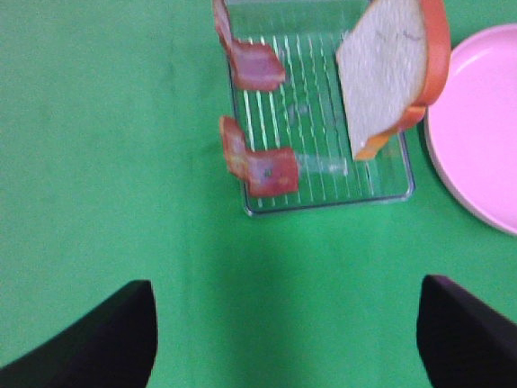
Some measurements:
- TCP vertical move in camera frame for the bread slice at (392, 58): Up
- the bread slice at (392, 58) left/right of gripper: Right
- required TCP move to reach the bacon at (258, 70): Left 21 millimeters / up 32 millimeters / forward 322 millimeters
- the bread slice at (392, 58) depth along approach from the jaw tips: 238 millimeters
